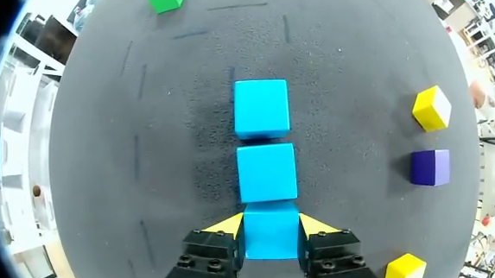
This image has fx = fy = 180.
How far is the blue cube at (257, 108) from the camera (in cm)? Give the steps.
True size ≈ 2.9 cm
Edge pixels: (234, 110), (287, 107)
Size in the image = √((287 - 234)² + (110 - 107)²) = 53 px
Depth = focal length · true size / size in the image = 180 · 2.9 / 53 = 9.8 cm
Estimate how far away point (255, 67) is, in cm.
13.0
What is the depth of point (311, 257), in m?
0.066
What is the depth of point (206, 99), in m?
0.125
